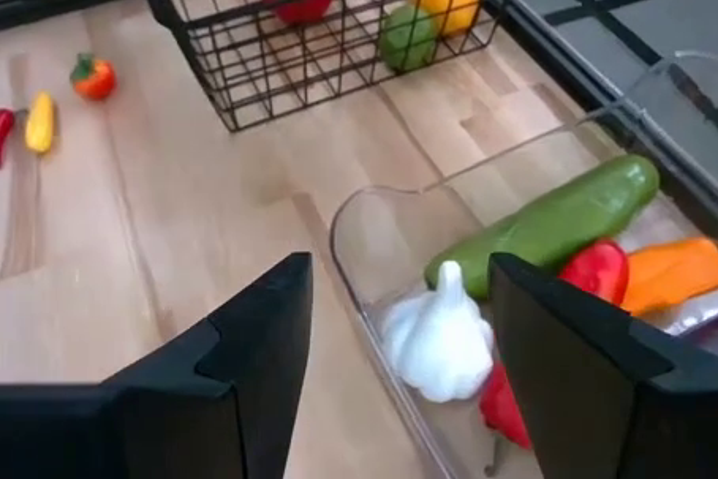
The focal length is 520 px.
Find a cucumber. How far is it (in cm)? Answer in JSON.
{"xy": [582, 212], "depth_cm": 30.1}
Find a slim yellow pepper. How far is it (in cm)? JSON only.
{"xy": [41, 114], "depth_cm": 39.8}
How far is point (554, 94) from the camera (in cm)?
42.5
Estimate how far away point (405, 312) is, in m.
0.274
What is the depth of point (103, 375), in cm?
29.6
